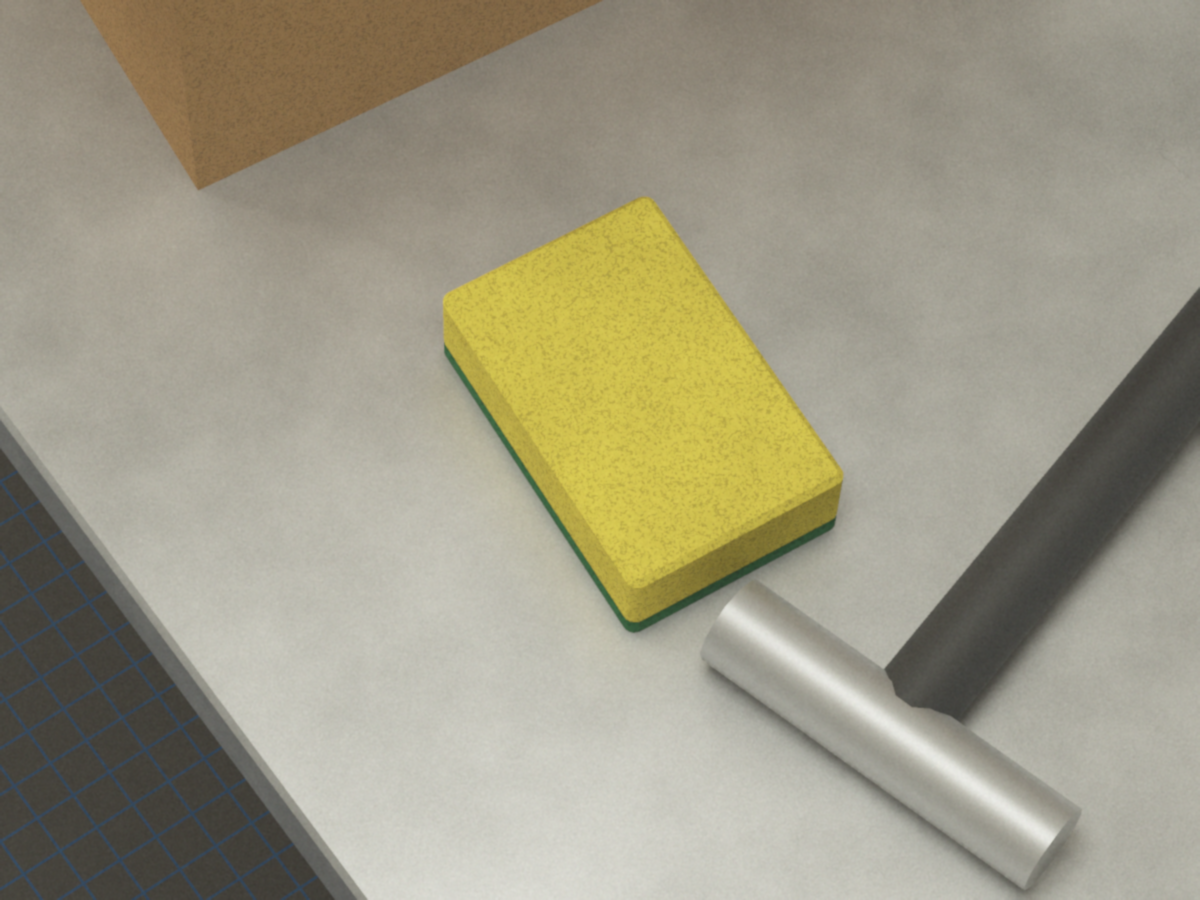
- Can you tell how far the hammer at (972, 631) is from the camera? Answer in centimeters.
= 106.7
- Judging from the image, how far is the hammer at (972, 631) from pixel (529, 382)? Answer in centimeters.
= 14.2
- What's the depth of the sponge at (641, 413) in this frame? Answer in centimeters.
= 108.8
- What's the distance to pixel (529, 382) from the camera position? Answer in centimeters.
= 109.2
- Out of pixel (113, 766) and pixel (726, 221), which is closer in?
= pixel (726, 221)
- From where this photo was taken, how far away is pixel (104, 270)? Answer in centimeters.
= 114.2
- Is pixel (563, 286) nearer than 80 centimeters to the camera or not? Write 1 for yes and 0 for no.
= 0
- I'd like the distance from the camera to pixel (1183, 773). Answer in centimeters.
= 107.6
